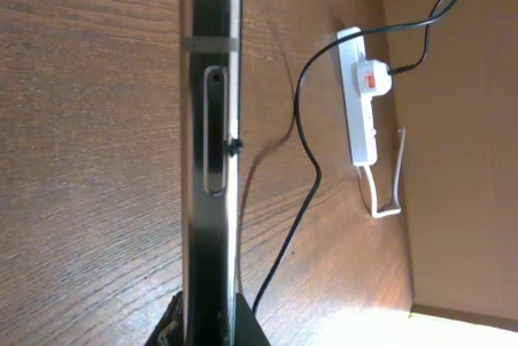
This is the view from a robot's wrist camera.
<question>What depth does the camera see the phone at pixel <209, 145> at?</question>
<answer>Roughly 6.2 centimeters.</answer>
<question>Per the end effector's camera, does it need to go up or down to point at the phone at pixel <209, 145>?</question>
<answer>Up in the wrist-cam view.</answer>
